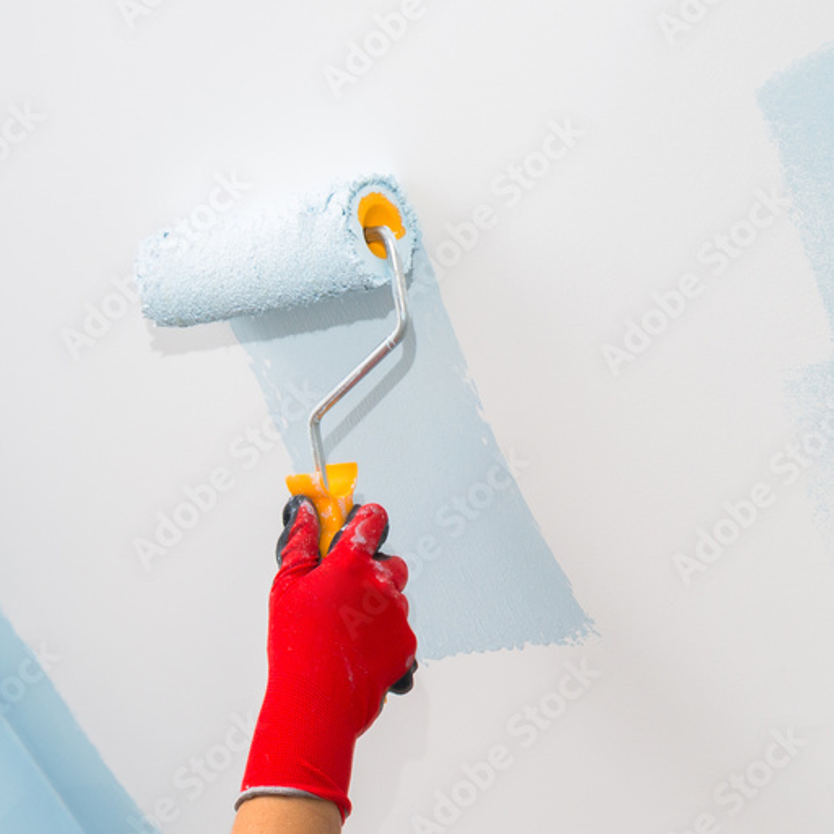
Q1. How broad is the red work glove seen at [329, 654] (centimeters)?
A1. 8.7

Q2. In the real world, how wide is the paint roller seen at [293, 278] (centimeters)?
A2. 21.4

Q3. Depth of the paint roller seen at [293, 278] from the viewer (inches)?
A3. 29.6

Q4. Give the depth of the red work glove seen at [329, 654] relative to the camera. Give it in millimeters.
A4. 730

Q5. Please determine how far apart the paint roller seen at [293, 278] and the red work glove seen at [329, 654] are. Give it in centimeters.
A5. 23.0

